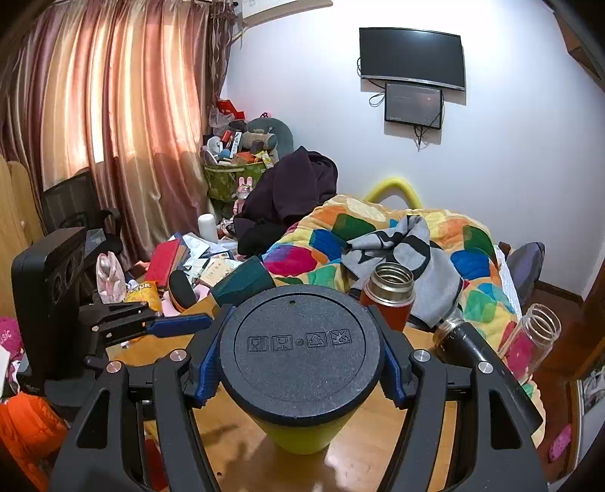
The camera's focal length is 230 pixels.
[INFO] the black flask seen at (465, 347) camera distance: 0.7 feet
[INFO] point (154, 211) camera range: 5.0 feet
[INFO] point (176, 142) distance from viewpoint: 5.0 feet
[INFO] point (276, 84) z-depth: 5.4 feet
[INFO] deeper object, point (342, 98) vs point (130, 409): point (342, 98)
